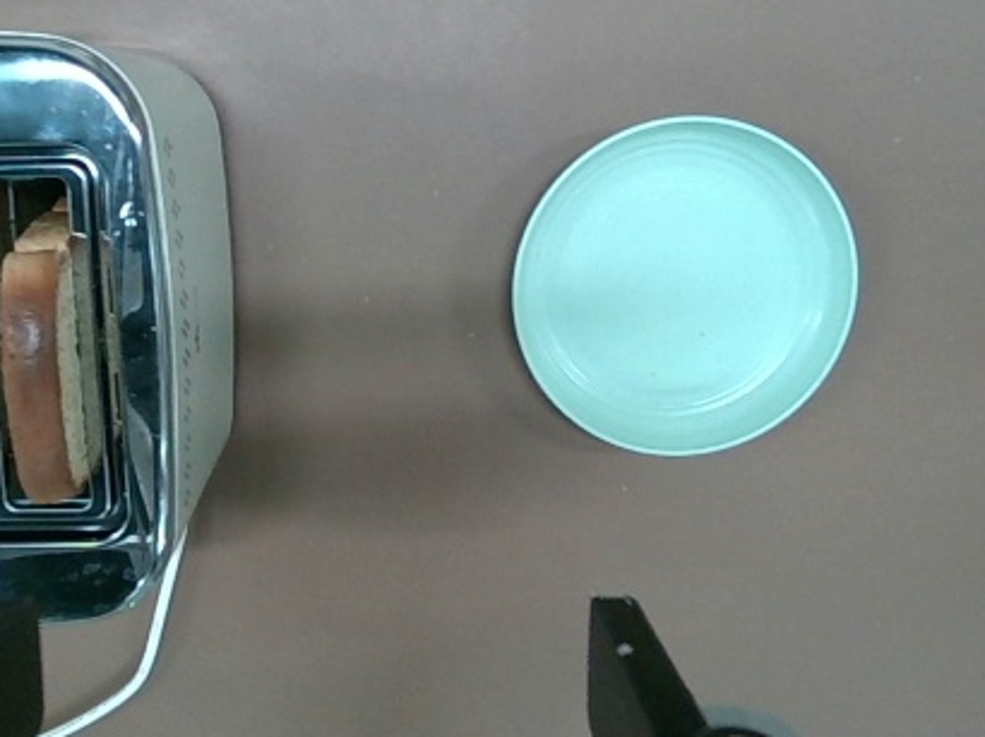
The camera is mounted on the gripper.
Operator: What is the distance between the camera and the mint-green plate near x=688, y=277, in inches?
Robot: About 21.6 inches
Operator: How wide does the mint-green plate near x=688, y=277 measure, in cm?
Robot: About 19.9 centimetres
